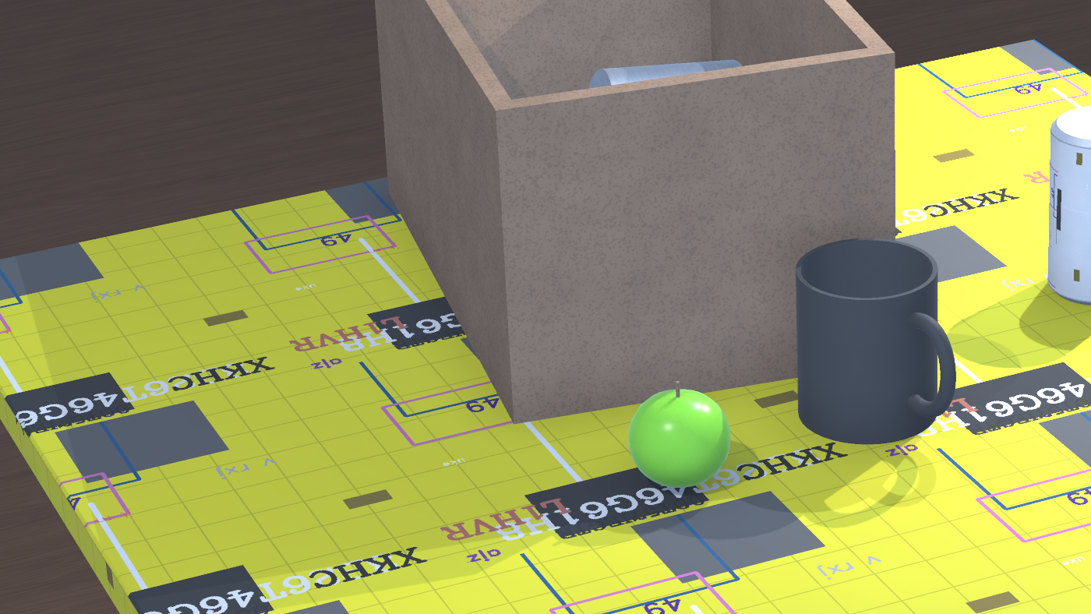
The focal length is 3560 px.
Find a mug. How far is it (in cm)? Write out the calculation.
Location: (870, 342)
Opposite edges: (874, 238), (877, 444)
Size in pixels = √((877 − 874)² + (444 − 238)²) = 206 px
Physical size ≈ 13.5 cm
Distance = focal length × physical size ÷ size in pixels = 3560 × 13.5 ÷ 206 = 233.3 cm
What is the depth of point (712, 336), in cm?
230.7
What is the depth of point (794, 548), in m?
2.14
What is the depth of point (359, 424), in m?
2.31
